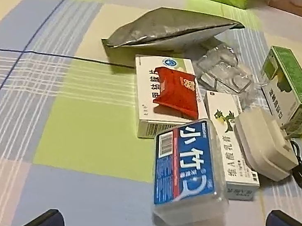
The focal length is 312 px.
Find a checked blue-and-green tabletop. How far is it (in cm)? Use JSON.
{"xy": [5, 105], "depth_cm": 30.5}
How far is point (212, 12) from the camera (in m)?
0.54
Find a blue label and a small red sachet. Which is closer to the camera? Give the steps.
Blue label: at (187, 172), depth ~ 23.1 cm
Small red sachet: at (177, 90), depth ~ 30.5 cm
Depths: 23.1 < 30.5
Answer: blue label
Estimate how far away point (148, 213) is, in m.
0.26
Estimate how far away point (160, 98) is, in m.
0.30
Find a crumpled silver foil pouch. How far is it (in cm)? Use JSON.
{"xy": [167, 33], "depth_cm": 36.9}
